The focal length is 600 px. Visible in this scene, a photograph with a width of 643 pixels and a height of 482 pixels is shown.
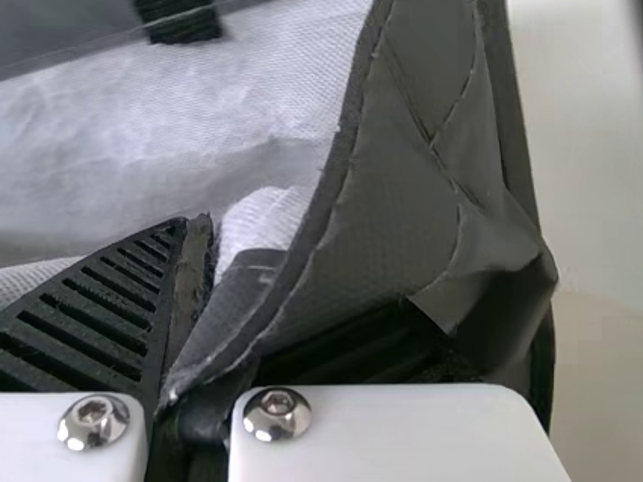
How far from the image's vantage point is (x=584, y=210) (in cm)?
34.7

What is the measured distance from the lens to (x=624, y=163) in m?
0.300

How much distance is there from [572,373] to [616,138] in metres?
0.168

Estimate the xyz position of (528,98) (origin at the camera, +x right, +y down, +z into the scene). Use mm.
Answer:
(103, -72, 303)

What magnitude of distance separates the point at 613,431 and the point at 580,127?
0.180 m

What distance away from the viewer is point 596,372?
38.8 centimetres

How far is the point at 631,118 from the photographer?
0.276 metres

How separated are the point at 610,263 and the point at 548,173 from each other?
0.251 feet

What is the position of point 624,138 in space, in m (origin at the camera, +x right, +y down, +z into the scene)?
(0.141, -0.049, 0.287)

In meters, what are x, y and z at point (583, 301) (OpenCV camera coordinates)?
(0.175, 0.040, 0.421)

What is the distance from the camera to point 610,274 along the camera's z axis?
381mm

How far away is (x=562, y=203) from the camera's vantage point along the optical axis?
1.163ft

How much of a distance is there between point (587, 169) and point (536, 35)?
0.086 m

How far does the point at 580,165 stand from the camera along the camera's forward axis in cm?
32.0

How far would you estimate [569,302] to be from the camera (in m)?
0.425

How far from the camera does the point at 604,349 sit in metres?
0.395
